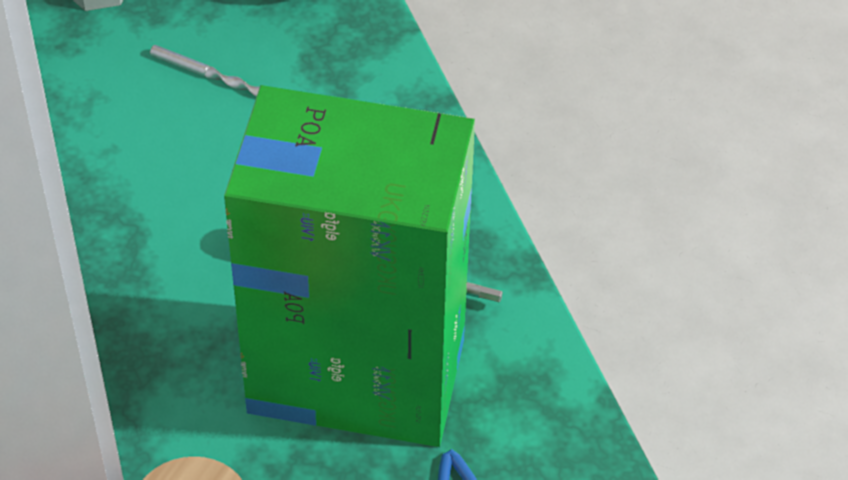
- Tell me the distance from the camera to the box at 350,262.
- Depth: 80.4 cm.
- the depth at the spot at 843,449?
- Depth: 198.8 cm.
- Which is the more faraway one, the spot at 334,255 or the spot at 499,151?
- The farther one is the spot at 499,151.
- What depth would a depth sensor at the camera report for the spot at 362,308?
- About 82.8 cm from the camera.
- Which would the camera see as farther away: the spot at 626,63 or the spot at 474,303?
- The spot at 626,63, it's more distant.
